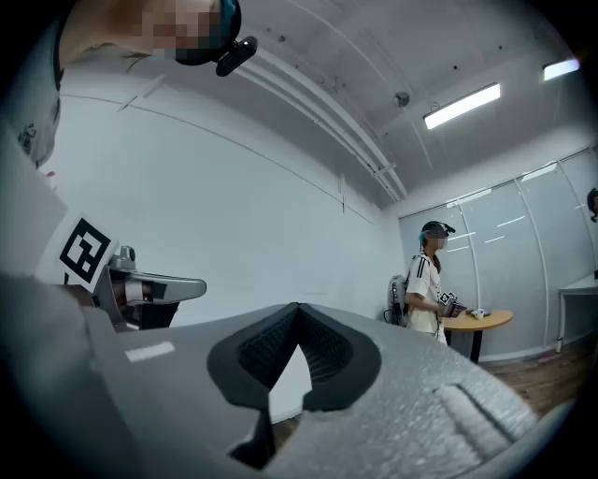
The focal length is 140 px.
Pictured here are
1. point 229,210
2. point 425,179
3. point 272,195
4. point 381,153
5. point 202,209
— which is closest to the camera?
point 202,209

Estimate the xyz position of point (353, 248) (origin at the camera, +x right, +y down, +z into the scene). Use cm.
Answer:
(63.2, 13.2, 158.4)

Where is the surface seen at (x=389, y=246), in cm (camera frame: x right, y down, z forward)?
(154.7, 16.4, 219.9)

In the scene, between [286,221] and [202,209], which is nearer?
[202,209]

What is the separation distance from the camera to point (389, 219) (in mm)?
2316

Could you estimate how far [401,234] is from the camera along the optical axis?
209.7cm

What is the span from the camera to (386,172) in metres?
1.819

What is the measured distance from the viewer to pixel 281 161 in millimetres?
1221

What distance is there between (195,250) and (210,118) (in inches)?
42.97

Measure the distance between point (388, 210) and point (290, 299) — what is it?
241.8cm

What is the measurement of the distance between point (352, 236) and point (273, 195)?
1048mm

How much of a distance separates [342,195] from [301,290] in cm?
124.1

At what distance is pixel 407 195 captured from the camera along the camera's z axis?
82.69 inches

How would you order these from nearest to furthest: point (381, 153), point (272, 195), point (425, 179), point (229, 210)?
point (229, 210) < point (272, 195) < point (381, 153) < point (425, 179)

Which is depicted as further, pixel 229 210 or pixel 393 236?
pixel 393 236

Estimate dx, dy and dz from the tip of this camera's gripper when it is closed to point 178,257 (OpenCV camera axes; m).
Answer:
(-0.650, 0.060, 0.524)

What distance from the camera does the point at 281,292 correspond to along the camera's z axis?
3.117ft

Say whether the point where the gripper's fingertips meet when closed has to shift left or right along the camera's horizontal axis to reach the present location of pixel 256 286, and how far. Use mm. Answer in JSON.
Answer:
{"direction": "left", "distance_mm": 268}

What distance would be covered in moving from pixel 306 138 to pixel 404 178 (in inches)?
77.74

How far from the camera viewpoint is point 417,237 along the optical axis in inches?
73.76

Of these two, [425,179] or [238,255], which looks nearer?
[238,255]

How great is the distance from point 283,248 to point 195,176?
788 mm

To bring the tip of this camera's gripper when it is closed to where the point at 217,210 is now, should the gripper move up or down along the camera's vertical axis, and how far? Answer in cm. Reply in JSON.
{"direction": "up", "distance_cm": 21.8}

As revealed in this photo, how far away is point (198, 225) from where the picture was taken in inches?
28.73

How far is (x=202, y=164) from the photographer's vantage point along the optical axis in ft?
2.603

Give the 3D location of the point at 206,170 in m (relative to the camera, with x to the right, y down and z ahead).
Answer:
(-0.626, -0.449, 0.808)

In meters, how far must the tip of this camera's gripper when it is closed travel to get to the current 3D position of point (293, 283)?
0.964
